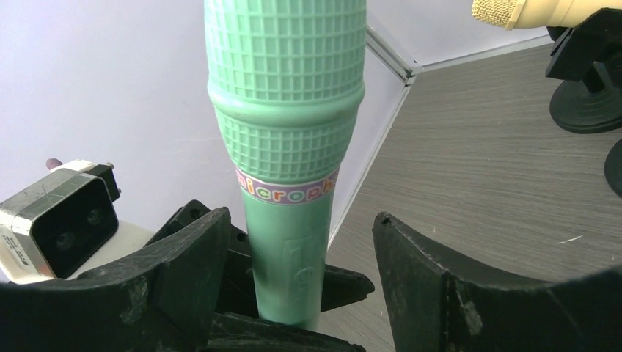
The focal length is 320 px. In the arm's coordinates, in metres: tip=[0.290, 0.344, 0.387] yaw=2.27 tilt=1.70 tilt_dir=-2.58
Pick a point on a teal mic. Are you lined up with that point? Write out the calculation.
Teal mic: pixel (286, 110)
Spot straight below the gripper: below the image
Error right in the image: about 0.056 m
Error up in the image: about -0.036 m (measured parallel to the ground, though from here the point appears above the landing spot)
Image right, in the arm's axes = (cos(yaw), sin(yaw)) = (cos(2.27), sin(2.27)) = (-0.644, 0.765)
Image up, in the arm's axes = (-sin(yaw), cos(yaw)) = (-0.765, -0.644)
Move = error right * image right + error up * image up = 0.056 * (-0.644, 0.765) + (-0.036) * (-0.765, -0.644) = (-0.009, 0.066) m
Goal = tip + move = (0.290, 0.344) + (-0.009, 0.066) = (0.281, 0.410) m
Distance to move = sqrt((-0.009)^2 + 0.066^2) = 0.067 m
Lined up (within 0.02 m)? 0.067 >= 0.02, so no
